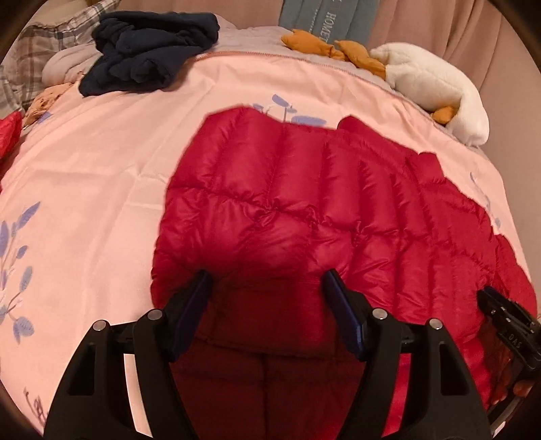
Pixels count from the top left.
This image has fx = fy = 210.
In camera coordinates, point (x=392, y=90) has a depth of 36.0cm.
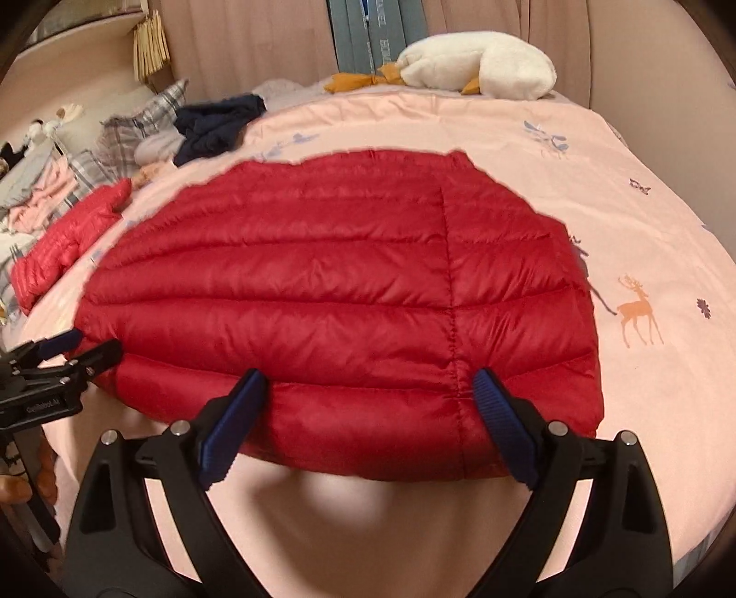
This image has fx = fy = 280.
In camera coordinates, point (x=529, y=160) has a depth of 36.2cm.
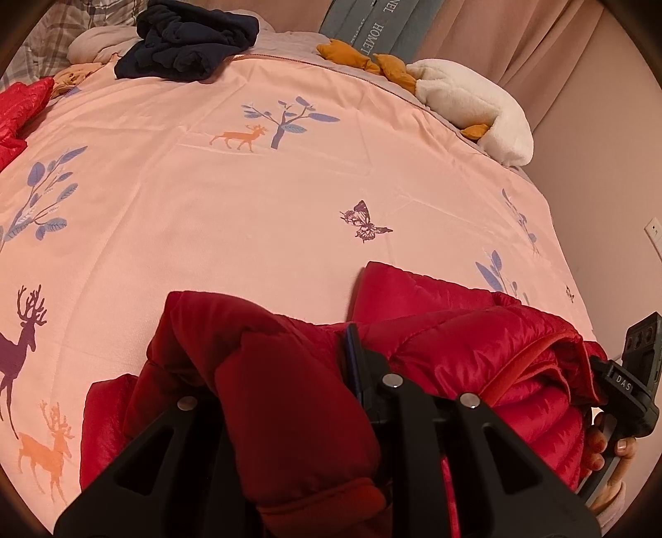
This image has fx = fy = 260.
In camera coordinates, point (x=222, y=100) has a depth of 32.4cm.
